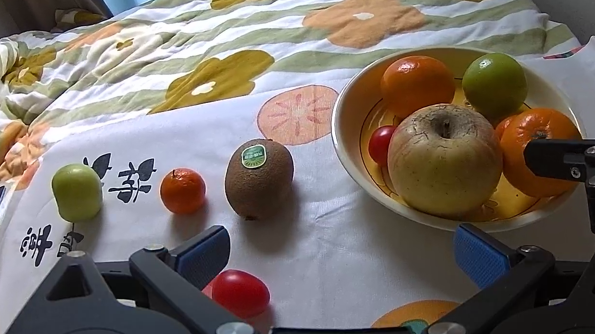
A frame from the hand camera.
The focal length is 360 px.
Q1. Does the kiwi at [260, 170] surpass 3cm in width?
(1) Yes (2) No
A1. (1) Yes

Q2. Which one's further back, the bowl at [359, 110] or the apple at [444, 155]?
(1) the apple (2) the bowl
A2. (2) the bowl

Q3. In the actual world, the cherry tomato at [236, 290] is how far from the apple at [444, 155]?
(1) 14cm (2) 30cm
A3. (1) 14cm

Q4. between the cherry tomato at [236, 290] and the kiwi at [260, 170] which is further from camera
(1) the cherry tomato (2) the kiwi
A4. (2) the kiwi

